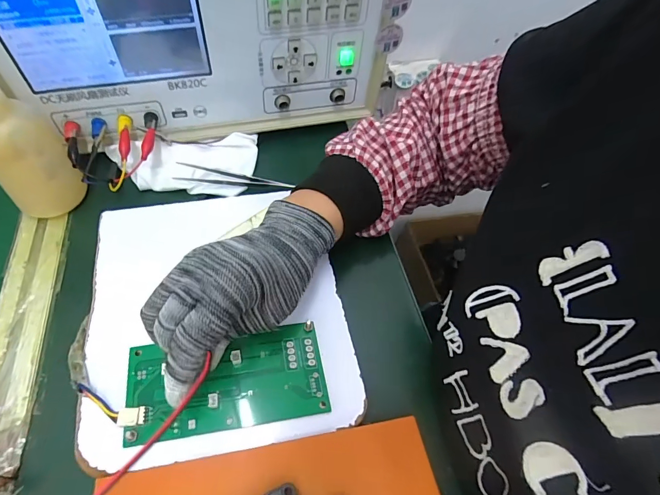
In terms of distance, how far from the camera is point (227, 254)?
21.6 cm

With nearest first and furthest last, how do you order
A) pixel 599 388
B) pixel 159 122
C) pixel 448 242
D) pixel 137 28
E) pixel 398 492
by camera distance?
1. pixel 599 388
2. pixel 398 492
3. pixel 137 28
4. pixel 159 122
5. pixel 448 242

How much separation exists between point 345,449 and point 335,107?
1.070 feet

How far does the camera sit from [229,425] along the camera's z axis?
24.1cm

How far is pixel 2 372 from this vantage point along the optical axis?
254 millimetres

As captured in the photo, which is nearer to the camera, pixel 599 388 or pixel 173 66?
pixel 599 388

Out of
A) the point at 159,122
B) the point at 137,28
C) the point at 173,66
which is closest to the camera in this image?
the point at 137,28

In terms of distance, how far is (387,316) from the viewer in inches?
14.81

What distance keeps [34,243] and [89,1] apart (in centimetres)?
20.9

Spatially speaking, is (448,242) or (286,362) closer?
(286,362)

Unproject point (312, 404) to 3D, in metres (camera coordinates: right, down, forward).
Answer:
(-0.013, 0.106, 0.253)

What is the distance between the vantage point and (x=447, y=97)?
0.31 m

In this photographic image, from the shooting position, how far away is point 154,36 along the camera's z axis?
30.2 centimetres

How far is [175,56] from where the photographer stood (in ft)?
1.05

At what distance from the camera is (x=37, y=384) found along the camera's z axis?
0.837ft

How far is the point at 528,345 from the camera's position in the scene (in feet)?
0.67

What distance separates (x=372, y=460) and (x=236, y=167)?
0.28m

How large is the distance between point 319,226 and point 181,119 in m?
0.21

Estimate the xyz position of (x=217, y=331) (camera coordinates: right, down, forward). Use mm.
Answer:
(-64, 47, 205)

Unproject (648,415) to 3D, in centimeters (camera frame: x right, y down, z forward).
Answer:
(13.0, 7.0, 17.0)

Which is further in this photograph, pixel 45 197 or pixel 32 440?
pixel 45 197

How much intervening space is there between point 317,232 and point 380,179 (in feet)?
0.24

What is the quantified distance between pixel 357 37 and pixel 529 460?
0.35 meters
